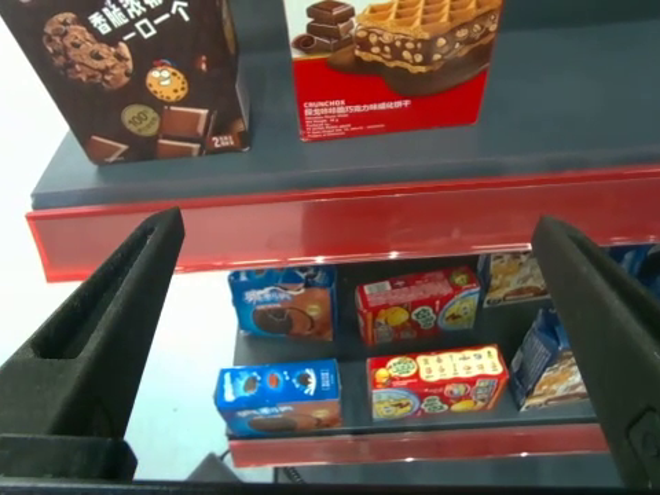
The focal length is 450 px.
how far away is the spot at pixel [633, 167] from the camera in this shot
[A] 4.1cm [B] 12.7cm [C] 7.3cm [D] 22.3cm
D

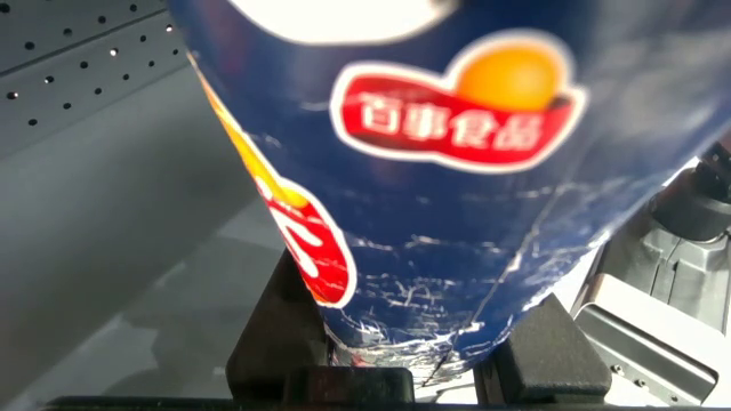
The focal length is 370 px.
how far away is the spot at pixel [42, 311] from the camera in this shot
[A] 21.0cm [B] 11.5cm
A

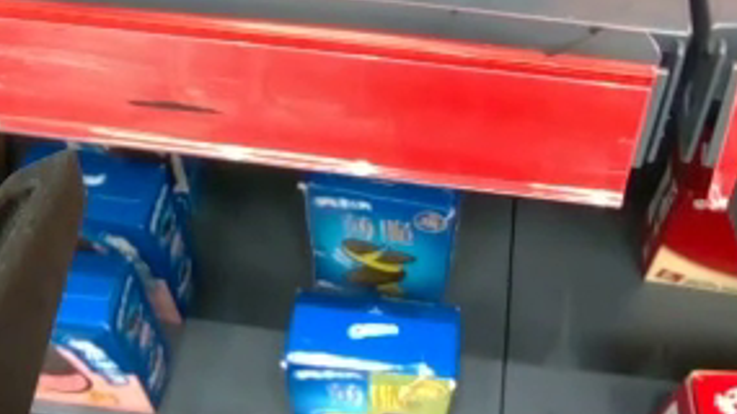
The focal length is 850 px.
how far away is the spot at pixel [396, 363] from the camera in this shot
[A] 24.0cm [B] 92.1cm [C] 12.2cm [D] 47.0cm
D

